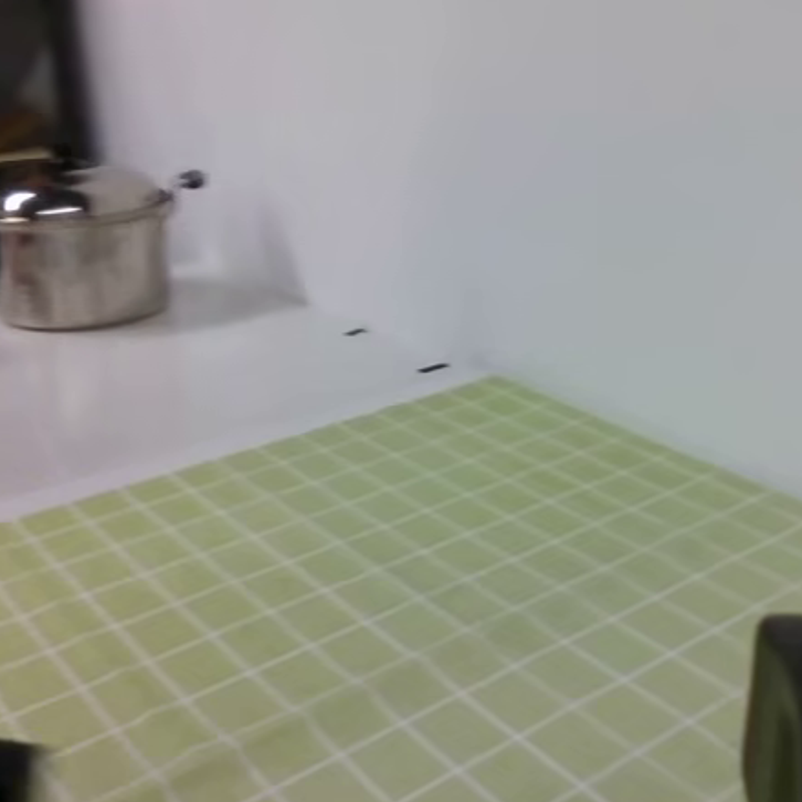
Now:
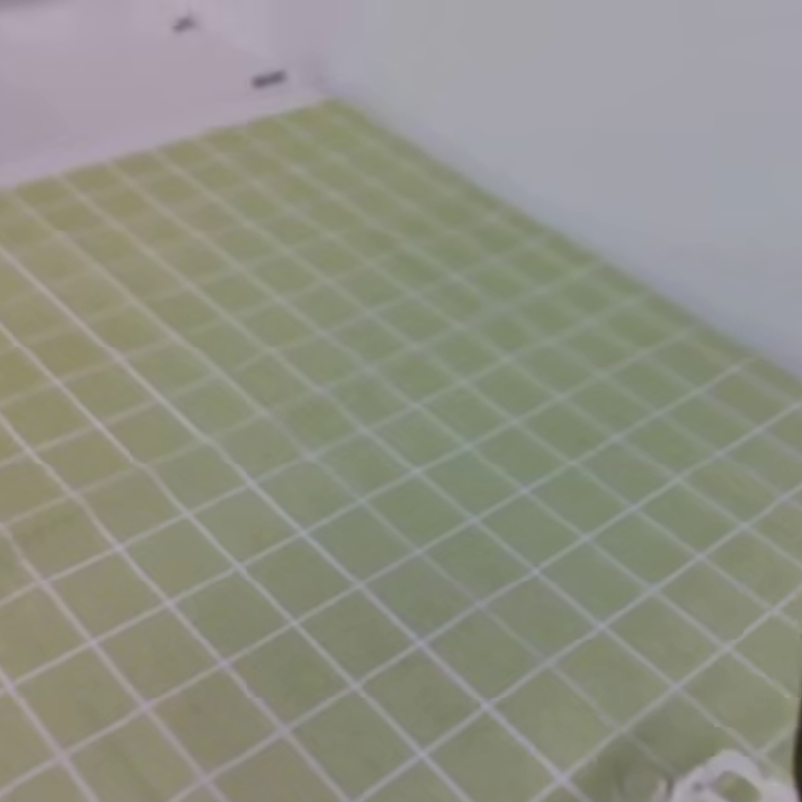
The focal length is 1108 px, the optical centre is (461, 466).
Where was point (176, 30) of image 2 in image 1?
[349, 335]
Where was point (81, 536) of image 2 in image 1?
[303, 746]
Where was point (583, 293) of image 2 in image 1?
[761, 520]
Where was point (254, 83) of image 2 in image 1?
[421, 370]
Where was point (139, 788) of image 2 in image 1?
out of view
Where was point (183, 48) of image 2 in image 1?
[357, 350]
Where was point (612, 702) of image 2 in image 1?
out of view
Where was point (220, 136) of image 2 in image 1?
[398, 409]
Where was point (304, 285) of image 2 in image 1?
[489, 524]
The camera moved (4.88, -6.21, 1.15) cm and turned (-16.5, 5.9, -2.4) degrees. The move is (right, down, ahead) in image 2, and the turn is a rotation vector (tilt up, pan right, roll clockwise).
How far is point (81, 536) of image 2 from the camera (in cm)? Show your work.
In image 1: (303, 746)
Lens distortion: small
With the camera's turn undone = (303, 746) rotated by (16.5, -5.9, 2.4) degrees = (185, 414)
Disparity in y = 414 − 536 = -122 px
Pixels from centre = 414 − 466 = -52 px
Depth = (focal length × move down − pixels from centre × move ahead) / disparity = (1108 × (-6.21) − (-52) × 1.15) / (-122) = (-6880.68 − (-59.8)) / (-122) = -6820.88 / (-122) = 55.9 cm
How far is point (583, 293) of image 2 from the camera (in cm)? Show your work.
In image 1: (761, 520)
Lens distortion: small
With the camera's turn undone = (761, 520) rotated by (16.5, -5.9, 2.4) degrees = (651, 208)
Disparity in y = 208 − 293 = -85 px
Pixels from centre = 208 − 466 = -258 px
Depth = (focal length × move down − pixels from centre × move ahead) / disparity = (1108 × (-6.21) − (-258) × 1.15) / (-85) = (-6880.68 − (-296.7)) / (-85) = -6583.98 / (-85) = 77.5 cm
